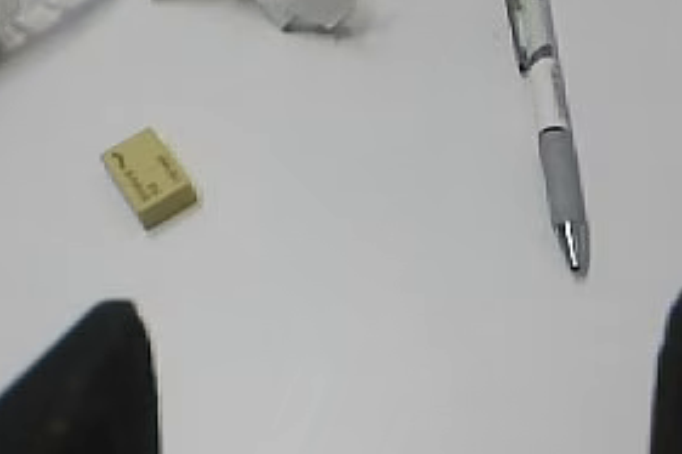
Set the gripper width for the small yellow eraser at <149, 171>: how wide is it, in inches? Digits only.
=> 0.8
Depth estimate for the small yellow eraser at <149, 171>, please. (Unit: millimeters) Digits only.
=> 420
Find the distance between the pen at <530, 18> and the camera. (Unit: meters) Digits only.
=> 0.450
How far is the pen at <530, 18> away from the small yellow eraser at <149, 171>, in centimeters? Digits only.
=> 15.2
